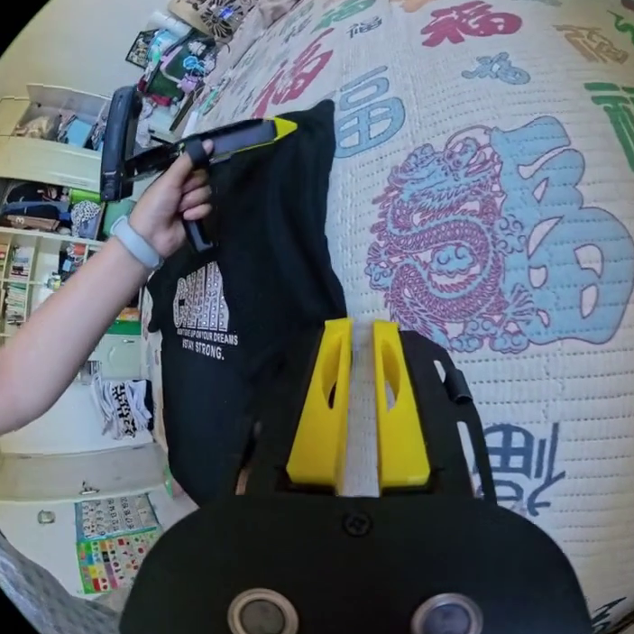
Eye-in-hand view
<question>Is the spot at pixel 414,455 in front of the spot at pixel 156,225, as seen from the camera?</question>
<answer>Yep</answer>
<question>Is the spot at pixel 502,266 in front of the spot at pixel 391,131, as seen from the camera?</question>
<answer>Yep</answer>
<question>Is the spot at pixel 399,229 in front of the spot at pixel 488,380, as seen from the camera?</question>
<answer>Nope</answer>
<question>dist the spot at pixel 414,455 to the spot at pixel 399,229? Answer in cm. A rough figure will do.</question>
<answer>I'd say 16 centimetres.</answer>
